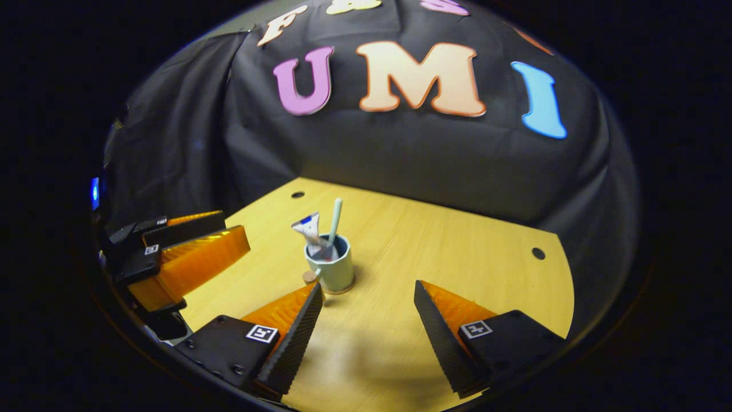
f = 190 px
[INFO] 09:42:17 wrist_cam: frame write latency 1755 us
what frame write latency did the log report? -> The log reported a frame write latency of 1755 us.
Checking: how far is the point at (345, 289) from the spot at (333, 72)? Reply in plain English. -> Going straight from the point at (345, 289) to the spot at (333, 72) covers 25.9 in.
In this photo, does the point at (345, 289) lie less than 8.2 in from the point the shot was taken from? Reply YES or NO. -> NO.
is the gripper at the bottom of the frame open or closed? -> It's open.
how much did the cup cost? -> Can't tell from a photo.
What's the z-distance of the spot at (449, 179) from the camera? Reply in plain English. -> The scene depth at the spot at (449, 179) is 20.0 in.
between the spot at (377, 158) and the spot at (282, 280) which is further from camera
Reply in plain English. -> Of the pair the spot at (377, 158) and the spot at (282, 280), the one farther out is the spot at (377, 158).
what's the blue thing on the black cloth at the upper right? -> It's a light blue letter I.
